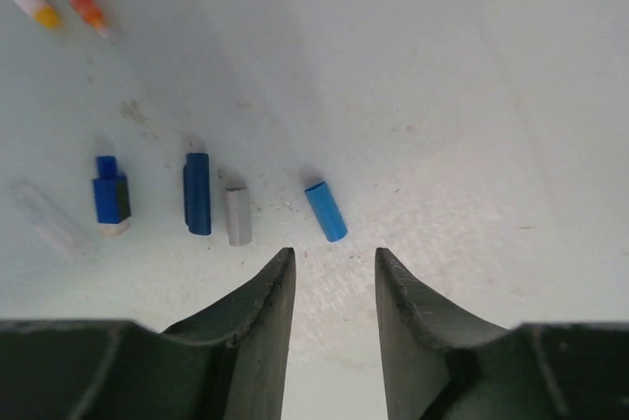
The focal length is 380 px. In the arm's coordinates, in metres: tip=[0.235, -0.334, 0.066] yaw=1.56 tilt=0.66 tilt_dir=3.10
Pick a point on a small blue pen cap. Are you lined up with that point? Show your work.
Small blue pen cap: at (319, 196)
Where the gripper would land if lowered straight down: (333, 224)
Offset right in the picture ≈ -0.007 m
Offset up in the picture ≈ 0.014 m
Picture right, in the arm's axes = (cos(yaw), sin(yaw)) = (cos(1.56), sin(1.56)) = (0.011, 1.000)
Picture up, in the arm's axes = (-sin(yaw), cos(yaw)) = (-1.000, 0.011)
Move = offset right * picture right + offset up * picture up = -0.007 * (0.011, 1.000) + 0.014 * (-1.000, 0.011) = (-0.014, -0.007) m
Goal = tip + move = (0.235, -0.334) + (-0.014, -0.007) = (0.221, -0.341) m
Length of the move = sqrt((-0.014)^2 + (-0.007)^2) = 0.016 m
Lined up (within 0.02 m)? 0.016 < 0.02, so yes
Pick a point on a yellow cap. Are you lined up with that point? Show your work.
Yellow cap: at (49, 22)
Where the gripper would land if lowered straight down: (333, 224)
Offset right in the picture ≈ -0.132 m
Offset up in the picture ≈ 0.097 m
Picture right, in the arm's axes = (cos(yaw), sin(yaw)) = (cos(1.56), sin(1.56)) = (0.011, 1.000)
Picture up, in the arm's axes = (-sin(yaw), cos(yaw)) = (-1.000, 0.011)
Move = offset right * picture right + offset up * picture up = -0.132 * (0.011, 1.000) + 0.097 * (-1.000, 0.011) = (-0.098, -0.131) m
Goal = tip + move = (0.235, -0.334) + (-0.098, -0.131) = (0.137, -0.465) m
Length of the move = sqrt((-0.098)^2 + (-0.131)^2) = 0.164 m
Lined up (within 0.02 m)? 0.164 >= 0.02, so no
